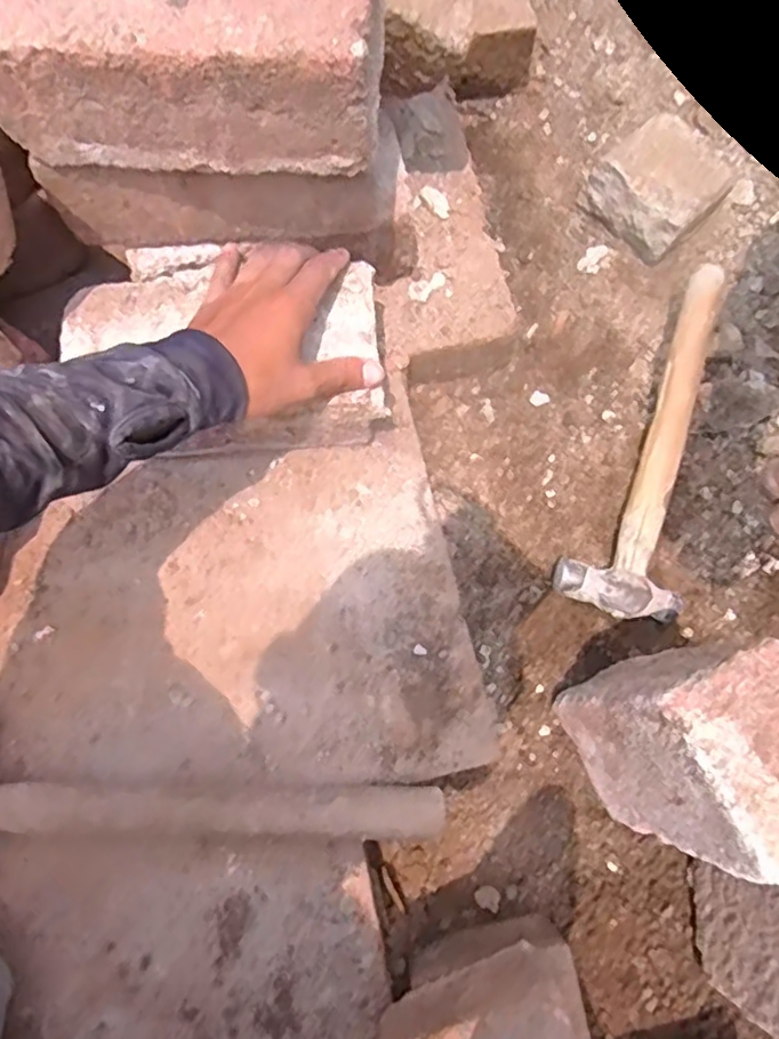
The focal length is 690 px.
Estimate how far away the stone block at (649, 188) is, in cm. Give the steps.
Edge pixels: (607, 229), (702, 135)
Physical size across the line of sight ≈ 12.8 cm
Apparent size = √((702 − 607)² + (229 − 135)²) = 134 px
Distance from the camera = focal length × physical size ÷ apparent size = 690 × 12.8 ÷ 134 = 65.9 cm
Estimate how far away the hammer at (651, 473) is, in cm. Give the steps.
Edge pixels: (725, 272), (571, 600)
Physical size across the line of sight ≈ 30.7 cm
Apparent size = √((725 − 571)² + (600 − 272)²) = 362 px
Distance from the camera = focal length × physical size ÷ apparent size = 690 × 30.7 ÷ 362 = 58.5 cm
